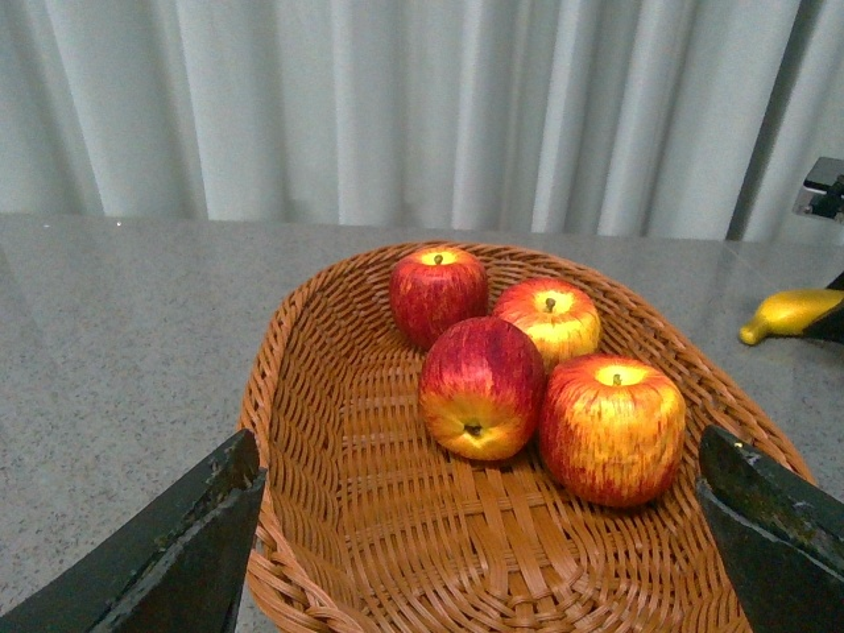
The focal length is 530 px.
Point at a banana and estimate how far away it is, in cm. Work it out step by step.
Position in the image: (786, 313)
Edge pixels: (786, 290), (795, 336)
Apparent size = sqrt((795 - 786)**2 + (336 - 290)**2) = 47 px
True size ~ 4.0 cm
Distance = focal length * true size / apparent size = 530 * 4.0 / 47 = 45.1 cm
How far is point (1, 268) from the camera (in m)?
0.526
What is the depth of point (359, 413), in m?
0.323
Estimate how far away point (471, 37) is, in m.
0.546
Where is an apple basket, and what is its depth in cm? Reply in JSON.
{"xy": [388, 533], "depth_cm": 24.5}
